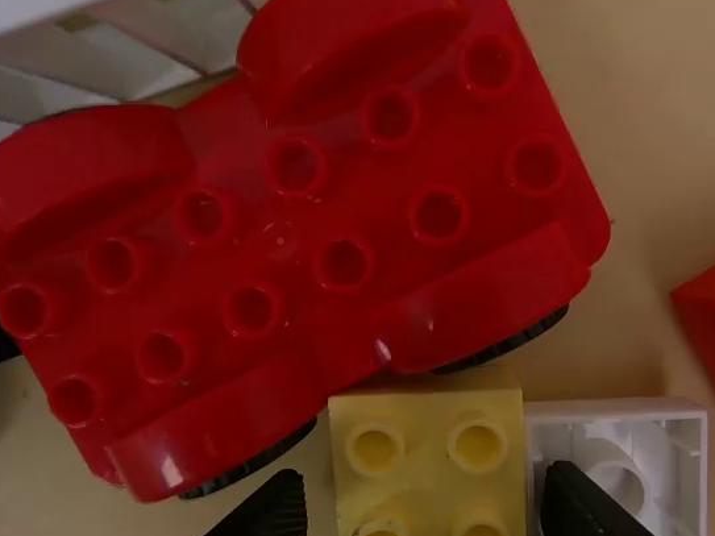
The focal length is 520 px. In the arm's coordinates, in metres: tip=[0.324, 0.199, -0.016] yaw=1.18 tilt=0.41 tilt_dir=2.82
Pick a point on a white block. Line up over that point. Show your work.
White block: pixel (688, 493)
Spot straight below the gripper: (426, 494)
Offset right in the image ~ 0.049 m
Offset up in the image ~ 0.000 m
Image right, in the arm's axes = (cos(yaw), sin(yaw)) = (cos(1.18), sin(1.18)) = (0.381, 0.925)
Image up, in the arm's axes = (-sin(yaw), cos(yaw)) = (-0.925, 0.381)
Move = offset right * image right + offset up * image up = 0.049 * (0.381, 0.925) + 0.000 * (-0.925, 0.381) = (0.019, 0.045) m
New position = tip + move = (0.324, 0.199) + (0.019, 0.045) = (0.343, 0.244) m
Distance to move = sqrt(0.019**2 + 0.045**2) = 0.049 m
Lined up before the move (within 0.02 m)? 0.049 >= 0.02, so no
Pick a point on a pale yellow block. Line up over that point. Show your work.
Pale yellow block: pixel (432, 493)
Spot straight below the gripper: (426, 494)
Offset right in the image ~ 0.001 m
Offset up in the image ~ 0.006 m
Image right, in the arm's axes = (cos(yaw), sin(yaw)) = (cos(1.18), sin(1.18)) = (0.381, 0.925)
Image up, in the arm's axes = (-sin(yaw), cos(yaw)) = (-0.925, 0.381)
Move = offset right * image right + offset up * image up = 0.001 * (0.381, 0.925) + 0.006 * (-0.925, 0.381) = (-0.005, 0.003) m
New position = tip + move = (0.324, 0.199) + (-0.005, 0.003) = (0.319, 0.202) m
Distance to move = sqrt((-0.005)**2 + 0.003**2) = 0.006 m
Lined up before the move (within 0.02 m)? 0.006 < 0.02, so yes
